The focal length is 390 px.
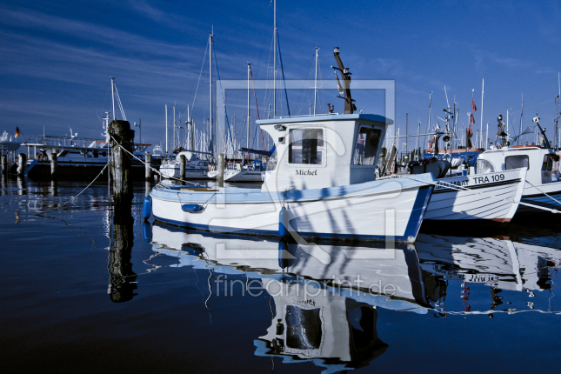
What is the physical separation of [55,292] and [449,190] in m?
10.6

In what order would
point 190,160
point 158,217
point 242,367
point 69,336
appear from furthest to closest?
point 190,160 → point 158,217 → point 69,336 → point 242,367

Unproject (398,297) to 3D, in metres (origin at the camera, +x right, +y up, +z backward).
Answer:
(1.66, -1.54, -5.40)

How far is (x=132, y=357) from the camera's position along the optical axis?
373 centimetres

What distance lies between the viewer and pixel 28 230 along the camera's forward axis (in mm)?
10938

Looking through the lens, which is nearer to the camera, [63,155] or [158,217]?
[158,217]

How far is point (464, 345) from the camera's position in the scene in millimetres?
3819

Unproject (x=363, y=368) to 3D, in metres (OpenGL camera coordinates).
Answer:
(0.74, -1.61, -3.43)

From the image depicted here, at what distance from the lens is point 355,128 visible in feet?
30.7

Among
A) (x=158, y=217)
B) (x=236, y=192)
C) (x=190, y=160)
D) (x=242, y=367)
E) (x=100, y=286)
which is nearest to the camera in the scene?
(x=242, y=367)

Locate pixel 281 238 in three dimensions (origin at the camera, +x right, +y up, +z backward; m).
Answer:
(0.04, -1.31, -9.93)

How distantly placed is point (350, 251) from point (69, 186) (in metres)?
29.5

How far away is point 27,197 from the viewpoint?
21.1 m

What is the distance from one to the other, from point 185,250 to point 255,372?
5.77 metres

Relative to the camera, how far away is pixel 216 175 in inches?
1538

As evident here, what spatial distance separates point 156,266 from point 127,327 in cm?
297

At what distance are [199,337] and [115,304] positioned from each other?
166 cm

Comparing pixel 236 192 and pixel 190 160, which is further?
pixel 190 160

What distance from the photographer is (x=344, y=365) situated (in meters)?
3.48

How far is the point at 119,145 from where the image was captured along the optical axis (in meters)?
13.8

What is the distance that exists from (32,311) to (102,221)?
8632 millimetres

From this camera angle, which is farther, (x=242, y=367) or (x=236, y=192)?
(x=236, y=192)

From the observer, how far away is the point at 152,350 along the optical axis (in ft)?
12.7
